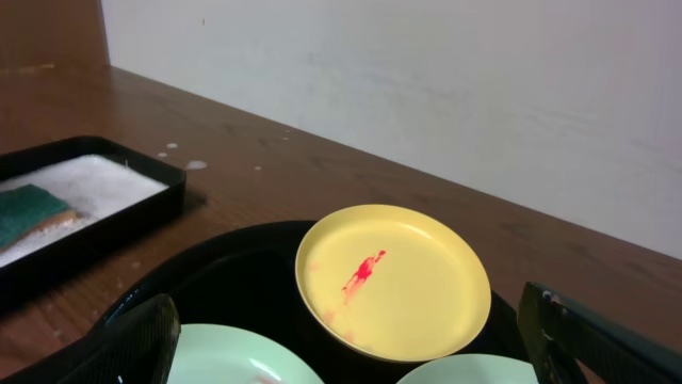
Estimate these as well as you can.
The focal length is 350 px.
Prompt: Please report the distance between the lens and point x=314, y=27. Reply in plain English.
Response: Point x=314, y=27 has a depth from the camera of 60.4 centimeters.

Prompt: Given 30 centimeters, is point x=525, y=233 nearer the camera than that? (yes/no)
Response: No.

Prompt: From where this photo was taken, how far away is point x=671, y=144? Reply in plain English.
Response: The picture puts point x=671, y=144 at a depth of 47.0 centimeters.

Prompt: Quick one: depth of point x=506, y=96? Reply in plain English.
Response: The depth of point x=506, y=96 is 51.2 centimeters.

Prompt: how far is point x=525, y=233 from point x=509, y=212 in real life
Reply in plain English.
Response: From point x=509, y=212 to point x=525, y=233 it is 5.2 centimeters.

Prompt: Find out if point x=509, y=212 is farther than 35 centimeters from the camera
(yes/no)
Response: Yes.

Prompt: Camera distance of point x=500, y=193? Reply in plain English.
Response: The picture puts point x=500, y=193 at a depth of 58.2 centimeters.

Prompt: What's the distance to point x=550, y=298 from the camera position? Reply in plain English.
Response: Point x=550, y=298 is at a depth of 8.3 centimeters.

